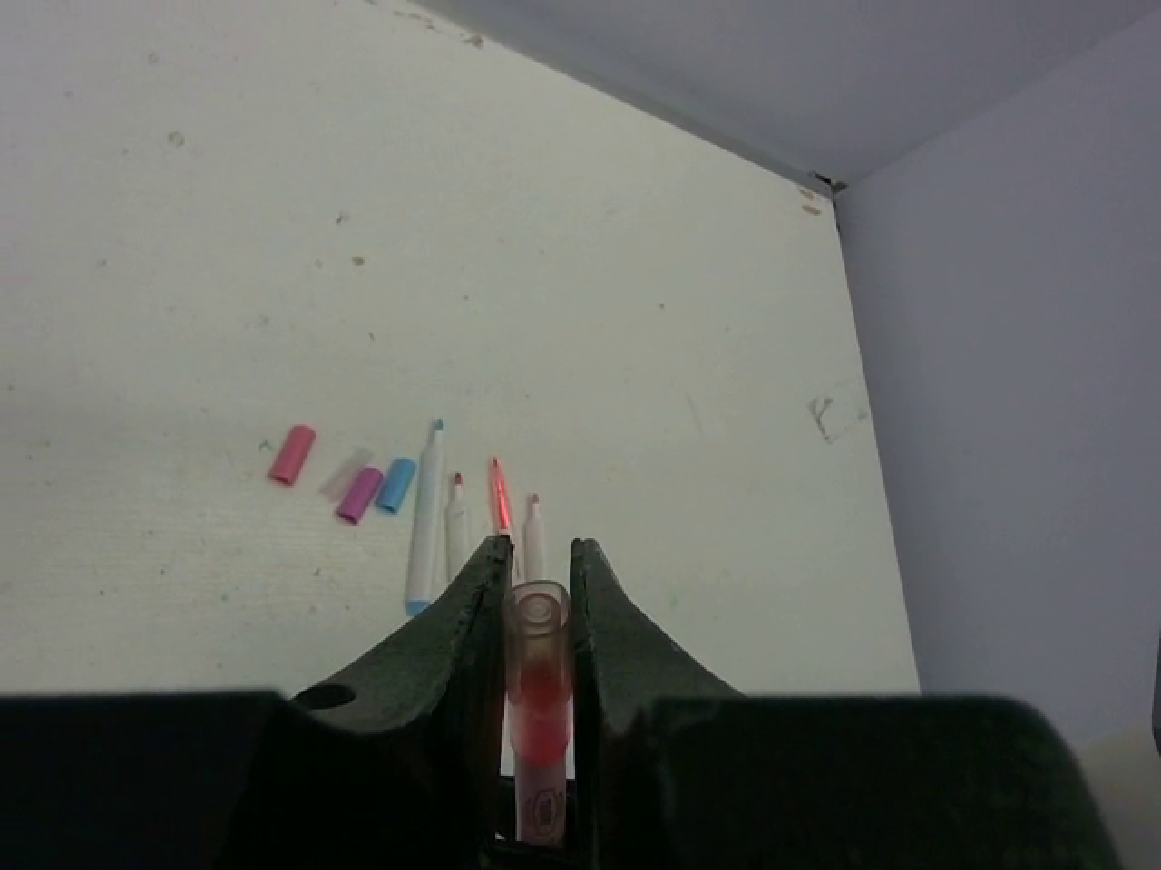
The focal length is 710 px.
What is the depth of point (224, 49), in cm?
39.6
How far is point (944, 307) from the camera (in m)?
0.734
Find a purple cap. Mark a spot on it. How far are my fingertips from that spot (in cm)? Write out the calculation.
Where the fingertips would meet: pixel (552, 557), depth ≈ 14.8 cm
Purple cap: pixel (365, 488), depth ≈ 37.7 cm
Ahead = object depth - fingertip depth = 37.7 - 14.8 = 22.9 cm
Right of the fingertips ≈ -11.3 cm
Down from the fingertips ≈ 0.1 cm
Straight-line distance = sqrt(ahead^2 + right^2 + down^2) = sqrt(22.9^2 + (-11.3)^2 + 0.1^2) = 25.5 cm
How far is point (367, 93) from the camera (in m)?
0.448
